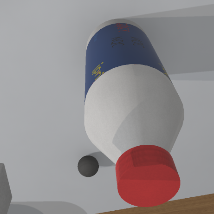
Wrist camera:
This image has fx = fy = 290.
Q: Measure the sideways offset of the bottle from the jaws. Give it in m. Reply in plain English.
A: Probably 0.009 m to the right.
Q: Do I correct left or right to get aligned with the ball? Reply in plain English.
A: Left, that's it.
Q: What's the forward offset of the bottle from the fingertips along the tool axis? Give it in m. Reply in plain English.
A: I'd say 0.046 m.
